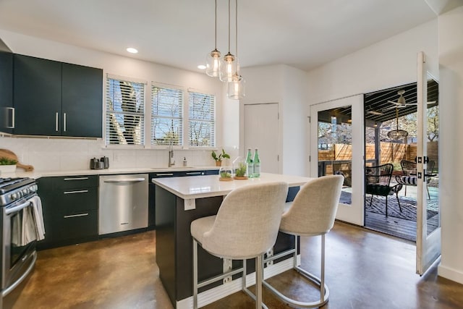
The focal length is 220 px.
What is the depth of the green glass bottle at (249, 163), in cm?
228.3
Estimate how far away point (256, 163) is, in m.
2.309
